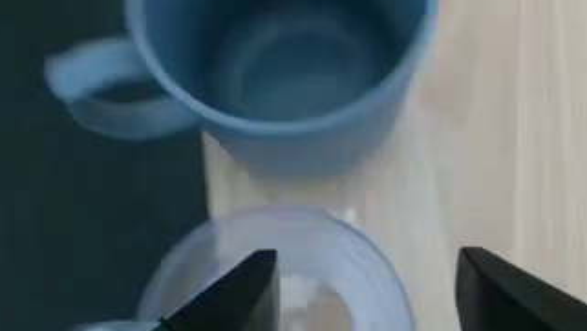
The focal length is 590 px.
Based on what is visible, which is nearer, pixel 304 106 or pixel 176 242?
pixel 304 106

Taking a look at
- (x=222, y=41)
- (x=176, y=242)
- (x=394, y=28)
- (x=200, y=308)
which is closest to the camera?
(x=200, y=308)

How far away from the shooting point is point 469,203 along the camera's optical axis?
240mm

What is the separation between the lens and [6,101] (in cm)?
31.2

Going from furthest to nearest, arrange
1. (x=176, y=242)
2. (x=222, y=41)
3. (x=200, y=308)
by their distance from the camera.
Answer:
(x=176, y=242) → (x=222, y=41) → (x=200, y=308)

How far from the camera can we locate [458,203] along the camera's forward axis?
240 millimetres

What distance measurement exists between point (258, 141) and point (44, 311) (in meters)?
0.178

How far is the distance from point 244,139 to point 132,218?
14.1 centimetres

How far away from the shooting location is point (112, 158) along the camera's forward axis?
0.300 meters

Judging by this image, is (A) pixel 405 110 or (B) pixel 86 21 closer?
(A) pixel 405 110

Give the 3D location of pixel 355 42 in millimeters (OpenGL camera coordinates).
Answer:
(26, 51, -248)

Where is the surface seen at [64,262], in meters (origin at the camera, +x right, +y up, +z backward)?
(-0.111, -0.047, -0.290)

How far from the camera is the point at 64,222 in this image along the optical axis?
0.295 m

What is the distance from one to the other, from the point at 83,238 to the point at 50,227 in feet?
0.059

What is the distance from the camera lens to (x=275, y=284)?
0.094m

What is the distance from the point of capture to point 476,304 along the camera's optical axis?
90mm

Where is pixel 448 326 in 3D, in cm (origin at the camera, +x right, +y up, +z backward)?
(6.2, -6.4, -23.2)

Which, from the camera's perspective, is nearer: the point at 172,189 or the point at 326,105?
the point at 326,105

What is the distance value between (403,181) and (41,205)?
180 millimetres

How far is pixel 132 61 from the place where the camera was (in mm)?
178

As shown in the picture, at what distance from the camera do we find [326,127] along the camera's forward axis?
0.156 meters

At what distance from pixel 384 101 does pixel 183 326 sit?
0.103 meters

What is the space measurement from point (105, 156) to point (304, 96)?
0.114 meters
